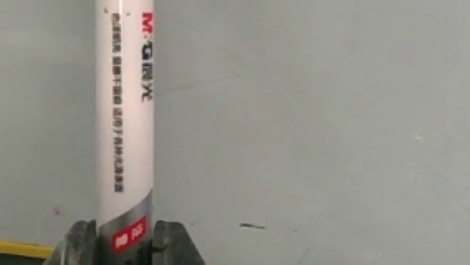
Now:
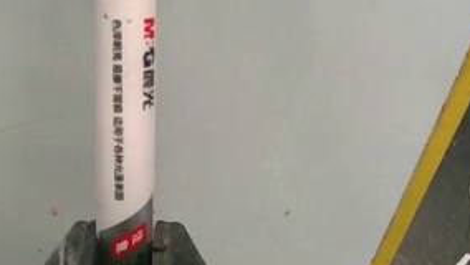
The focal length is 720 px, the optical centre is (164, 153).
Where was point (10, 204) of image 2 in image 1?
[180, 162]
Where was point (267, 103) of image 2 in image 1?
out of view
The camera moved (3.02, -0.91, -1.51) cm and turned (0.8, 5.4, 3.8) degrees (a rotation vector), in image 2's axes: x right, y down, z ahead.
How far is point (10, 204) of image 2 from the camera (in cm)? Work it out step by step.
In image 1: (180, 162)
Lens distortion: small
With the camera's turn undone = (180, 162) rotated by (-0.8, -5.4, -3.8) degrees = (113, 173)
Parallax in x = 113 - 10 = 103 px
Pixels from centre = 113 - 164 = -51 px
Depth = (focal length · move right - pixels from centre · move ahead) / parallax = (720 · 3.02 - (-51) · (-1.51)) / 103 = (2174.4 - 77.01) / 103 = 2097.39 / 103 = 20.4 cm
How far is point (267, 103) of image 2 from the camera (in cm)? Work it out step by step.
In image 1: out of view, so can't triangulate
Depth ≈ 17.3 cm
